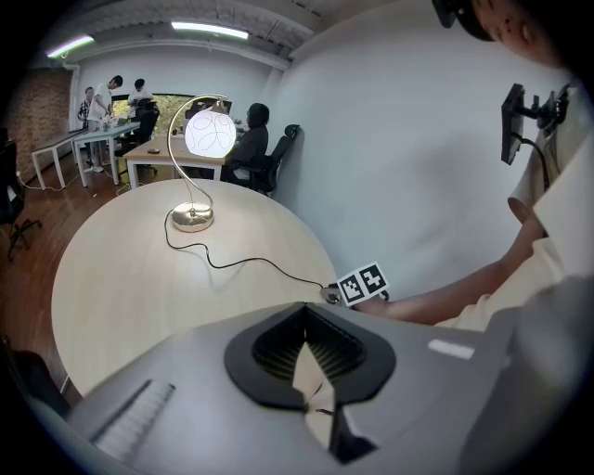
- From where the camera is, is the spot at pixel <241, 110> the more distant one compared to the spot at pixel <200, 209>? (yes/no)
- Yes
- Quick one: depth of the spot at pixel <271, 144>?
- The distance between the camera and the spot at pixel <271, 144> comes out to 2.1 meters.
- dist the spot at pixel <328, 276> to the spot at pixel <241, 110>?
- The spot at pixel <328, 276> and the spot at pixel <241, 110> are 4.0 meters apart.
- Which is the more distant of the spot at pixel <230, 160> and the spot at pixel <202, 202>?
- Between the spot at pixel <230, 160> and the spot at pixel <202, 202>, the one lying at greater depth is the spot at pixel <230, 160>.
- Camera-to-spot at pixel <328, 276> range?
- The camera sees the spot at pixel <328, 276> at a depth of 0.5 meters.
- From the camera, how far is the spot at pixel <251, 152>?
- In this image, the depth of the spot at pixel <251, 152> is roughly 1.2 meters.
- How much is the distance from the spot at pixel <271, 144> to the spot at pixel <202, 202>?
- Measured in 3D, the distance from the spot at pixel <271, 144> to the spot at pixel <202, 202> is 2.2 meters.
